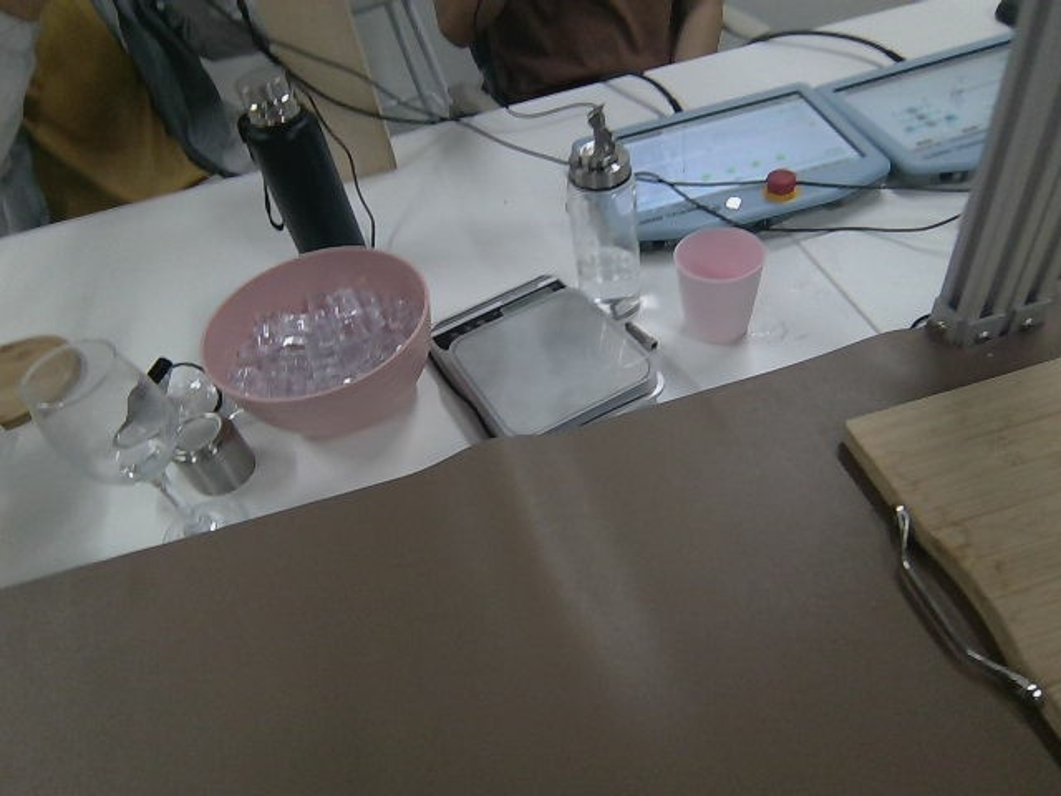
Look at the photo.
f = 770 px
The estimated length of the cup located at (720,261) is 10.0cm.
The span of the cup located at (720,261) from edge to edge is 6.3cm.
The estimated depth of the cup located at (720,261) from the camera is 66.4cm.
